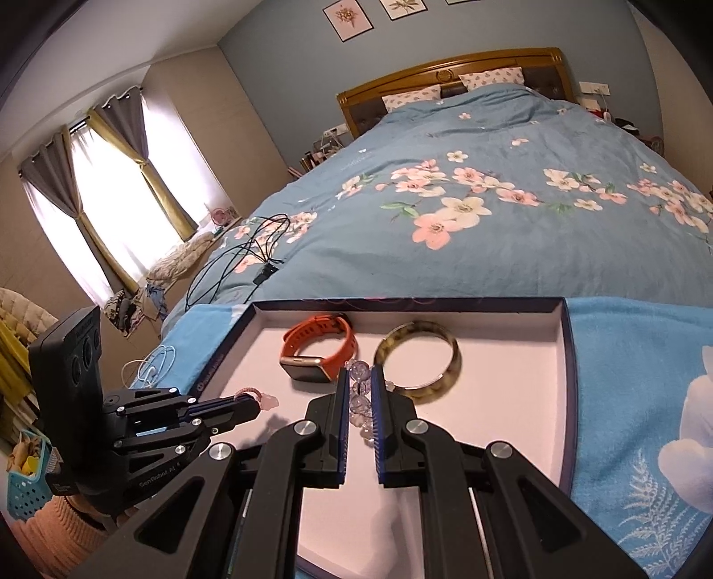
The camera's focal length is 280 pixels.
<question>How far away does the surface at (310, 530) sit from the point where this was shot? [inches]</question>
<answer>Approximately 5.0 in.</answer>
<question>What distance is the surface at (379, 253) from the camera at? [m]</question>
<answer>Approximately 0.425 m.</answer>
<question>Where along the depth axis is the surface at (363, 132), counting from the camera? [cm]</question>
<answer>Approximately 189.6 cm.</answer>
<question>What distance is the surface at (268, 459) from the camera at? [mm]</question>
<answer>Approximately 65 mm.</answer>
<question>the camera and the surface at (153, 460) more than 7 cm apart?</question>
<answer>Yep.</answer>
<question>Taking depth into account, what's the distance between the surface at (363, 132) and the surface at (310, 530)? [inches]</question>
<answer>Approximately 93.3 in.</answer>
